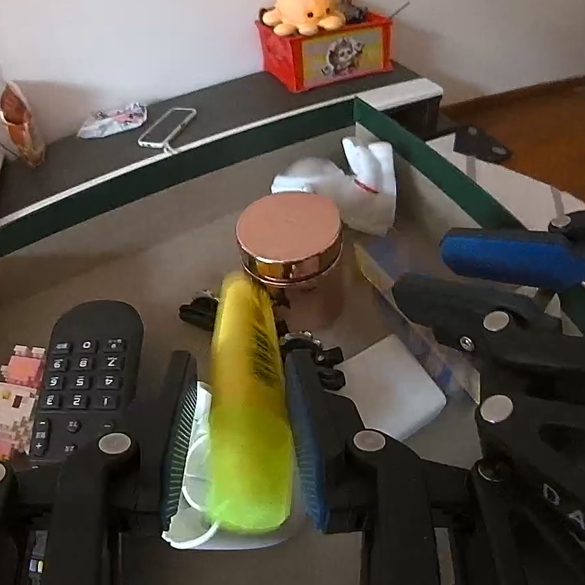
<question>Is the yellow highlighter at column 251, row 454's width bigger than 8 millimeters? Reply YES or NO.</question>
<answer>YES</answer>
